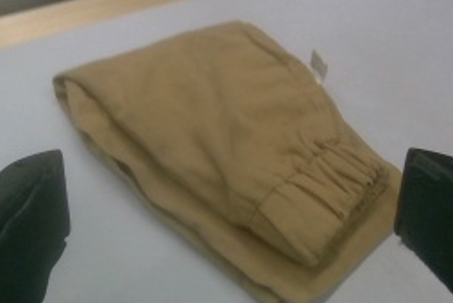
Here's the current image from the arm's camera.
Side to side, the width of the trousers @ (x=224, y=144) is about 8.4 in.
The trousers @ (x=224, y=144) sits 9.1 in from the camera.
